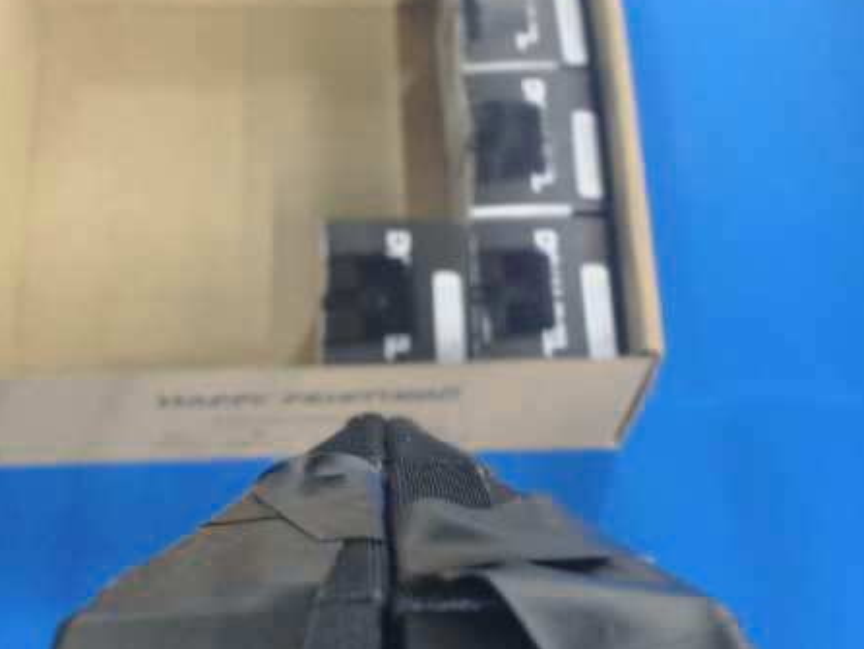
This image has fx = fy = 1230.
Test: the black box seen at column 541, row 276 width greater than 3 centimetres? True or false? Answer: True
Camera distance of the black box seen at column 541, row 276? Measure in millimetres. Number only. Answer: 405
